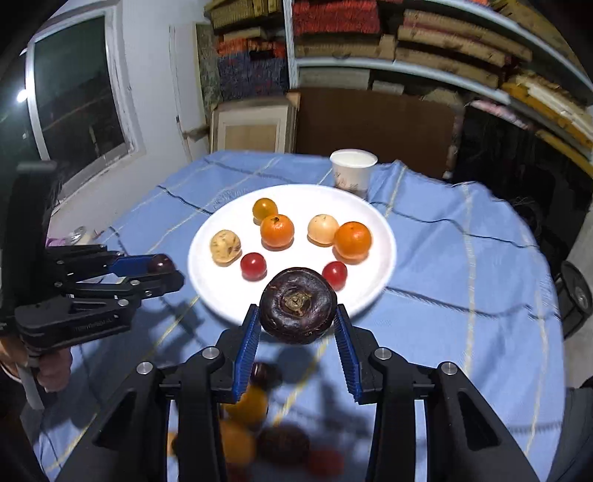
Q: Can you tell how far the paper cup at pixel (352,172) is from the camera?
A: 32.5 cm.
Q: Distance of the spot at pixel (214,142) relative to the white plate at pixel (208,260)?
A: 142.5 cm.
Q: Need depth of the white plate at pixel (208,260) from the camera.
A: 28.3 cm.
Q: Looking at this photo, would you say the spot at pixel (140,145) is nearer to the camera than the spot at pixel (203,91)? Return a boolean.
A: True
Q: Estimate the true distance between the spot at pixel (363,111) and the paper cup at pixel (352,172).
A: 91.8 cm.
Q: What's the camera depth reading for the spot at pixel (214,142)?
A: 138.1 cm.
Q: Which one is less deep in the scene, the spot at pixel (309,396) or the spot at pixel (363,111)?
A: The spot at pixel (309,396).
Q: What's the distance to the spot at pixel (218,380) from the camera position?
A: 6.3 cm.
